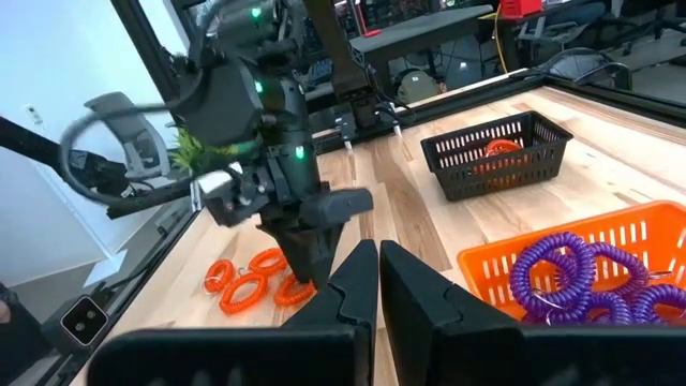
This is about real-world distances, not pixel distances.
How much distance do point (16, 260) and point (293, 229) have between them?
3.804 meters

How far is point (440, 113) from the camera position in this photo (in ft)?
2.417

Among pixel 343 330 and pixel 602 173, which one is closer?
pixel 343 330

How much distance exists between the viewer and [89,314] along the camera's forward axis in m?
0.397

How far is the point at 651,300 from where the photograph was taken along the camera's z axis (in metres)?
0.210

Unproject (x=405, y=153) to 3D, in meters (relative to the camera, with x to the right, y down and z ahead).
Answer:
(0.100, -0.070, 0.615)

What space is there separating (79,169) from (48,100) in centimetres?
268.5

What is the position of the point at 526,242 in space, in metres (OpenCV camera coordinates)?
(0.130, 0.036, 0.253)

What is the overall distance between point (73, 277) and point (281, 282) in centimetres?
339.4

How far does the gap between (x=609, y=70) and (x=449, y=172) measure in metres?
0.403

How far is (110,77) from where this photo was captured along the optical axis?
308.7 centimetres

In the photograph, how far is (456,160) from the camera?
1.624 feet

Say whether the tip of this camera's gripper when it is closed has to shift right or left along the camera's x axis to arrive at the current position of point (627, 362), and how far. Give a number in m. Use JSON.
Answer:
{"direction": "right", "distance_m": 0.018}

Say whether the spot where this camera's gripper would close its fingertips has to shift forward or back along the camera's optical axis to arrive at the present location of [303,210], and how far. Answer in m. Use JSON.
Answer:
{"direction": "forward", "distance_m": 0.178}

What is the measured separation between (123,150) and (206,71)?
3347 millimetres

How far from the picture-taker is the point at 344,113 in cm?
82.3

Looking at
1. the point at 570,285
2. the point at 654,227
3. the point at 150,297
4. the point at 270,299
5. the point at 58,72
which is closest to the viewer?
the point at 570,285

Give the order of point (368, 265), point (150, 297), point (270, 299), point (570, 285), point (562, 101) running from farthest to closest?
point (562, 101) → point (150, 297) → point (270, 299) → point (570, 285) → point (368, 265)

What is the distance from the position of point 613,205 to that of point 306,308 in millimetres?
386

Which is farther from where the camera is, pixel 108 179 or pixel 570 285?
pixel 108 179

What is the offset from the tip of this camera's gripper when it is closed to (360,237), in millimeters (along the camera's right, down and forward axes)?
(4, 36, 321)

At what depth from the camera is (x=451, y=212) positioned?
16.39 inches

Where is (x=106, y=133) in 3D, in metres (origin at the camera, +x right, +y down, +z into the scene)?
(-2.104, -0.518, 2.983)

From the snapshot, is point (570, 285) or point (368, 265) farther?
point (570, 285)

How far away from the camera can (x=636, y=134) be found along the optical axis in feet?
1.436

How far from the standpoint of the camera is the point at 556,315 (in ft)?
0.716

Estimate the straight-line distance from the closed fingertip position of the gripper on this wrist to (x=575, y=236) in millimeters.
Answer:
191
